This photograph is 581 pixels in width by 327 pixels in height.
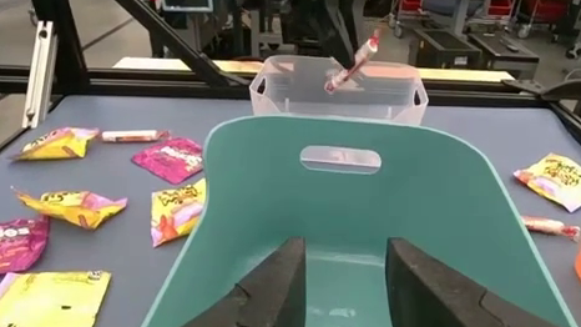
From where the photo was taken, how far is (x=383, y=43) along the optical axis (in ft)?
11.760

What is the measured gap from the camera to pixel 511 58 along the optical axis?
1978 millimetres

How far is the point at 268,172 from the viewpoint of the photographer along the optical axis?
303 millimetres

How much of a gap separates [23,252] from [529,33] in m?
4.743

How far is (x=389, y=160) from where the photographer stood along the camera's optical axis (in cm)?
29.4

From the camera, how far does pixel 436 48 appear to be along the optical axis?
81.62 inches

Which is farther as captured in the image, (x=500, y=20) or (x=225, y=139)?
(x=500, y=20)

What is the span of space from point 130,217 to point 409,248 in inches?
13.31

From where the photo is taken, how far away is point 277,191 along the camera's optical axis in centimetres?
31.2

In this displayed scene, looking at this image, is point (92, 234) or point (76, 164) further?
point (76, 164)

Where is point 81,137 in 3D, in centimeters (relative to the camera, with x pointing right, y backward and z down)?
(-23.8, -47.6, -2.9)

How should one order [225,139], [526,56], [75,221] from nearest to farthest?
1. [225,139]
2. [75,221]
3. [526,56]

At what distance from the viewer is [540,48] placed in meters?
3.723

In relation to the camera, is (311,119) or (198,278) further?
(311,119)

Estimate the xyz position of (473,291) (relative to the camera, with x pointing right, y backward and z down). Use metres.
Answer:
(0.034, -0.072, 0.024)

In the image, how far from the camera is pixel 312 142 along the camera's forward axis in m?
0.296

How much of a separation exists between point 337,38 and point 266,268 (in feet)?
1.105

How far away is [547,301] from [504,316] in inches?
4.92

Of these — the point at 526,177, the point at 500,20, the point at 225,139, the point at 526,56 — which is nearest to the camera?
the point at 225,139

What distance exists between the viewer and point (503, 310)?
65 millimetres

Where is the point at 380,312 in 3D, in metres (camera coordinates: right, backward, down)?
(0.066, -0.286, 0.108)

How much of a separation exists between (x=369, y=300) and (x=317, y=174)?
0.335 feet
